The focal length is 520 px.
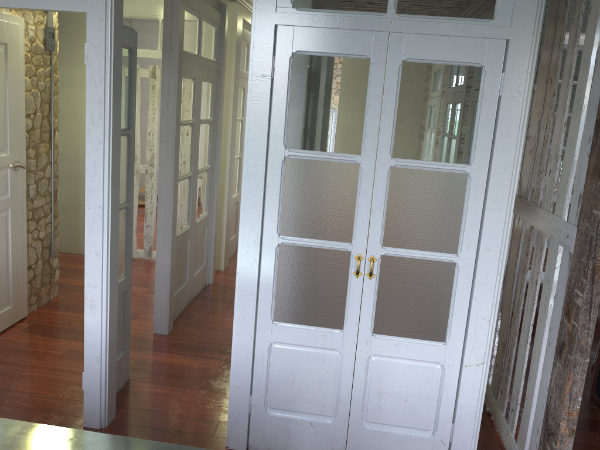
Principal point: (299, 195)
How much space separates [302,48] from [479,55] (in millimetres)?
794

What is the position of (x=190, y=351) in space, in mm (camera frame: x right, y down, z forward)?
(-796, 1135, 3777)

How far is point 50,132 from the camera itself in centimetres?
425

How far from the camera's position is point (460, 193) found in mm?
2424

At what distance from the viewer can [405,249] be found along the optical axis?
250cm

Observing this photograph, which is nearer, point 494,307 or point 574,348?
point 574,348

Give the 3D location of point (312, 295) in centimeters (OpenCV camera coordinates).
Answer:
(6, 50, 259)

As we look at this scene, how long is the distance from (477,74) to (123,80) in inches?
73.6

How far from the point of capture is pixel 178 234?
4.18 metres

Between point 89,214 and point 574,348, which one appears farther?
point 89,214

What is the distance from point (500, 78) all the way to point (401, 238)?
85cm

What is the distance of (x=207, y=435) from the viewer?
2.86m

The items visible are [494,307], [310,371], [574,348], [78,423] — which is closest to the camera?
[574,348]

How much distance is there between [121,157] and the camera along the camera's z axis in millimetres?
2961

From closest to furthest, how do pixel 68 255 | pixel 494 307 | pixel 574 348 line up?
pixel 574 348 < pixel 494 307 < pixel 68 255

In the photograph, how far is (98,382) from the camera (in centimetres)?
279

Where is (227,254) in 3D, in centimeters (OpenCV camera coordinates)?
(-80, 64, 573)

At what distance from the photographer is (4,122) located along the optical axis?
365 cm

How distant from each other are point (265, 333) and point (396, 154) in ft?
3.64

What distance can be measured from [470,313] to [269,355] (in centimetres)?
102

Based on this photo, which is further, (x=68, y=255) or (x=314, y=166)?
(x=68, y=255)

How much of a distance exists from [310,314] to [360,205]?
618mm

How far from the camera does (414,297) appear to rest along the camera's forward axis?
8.31 ft
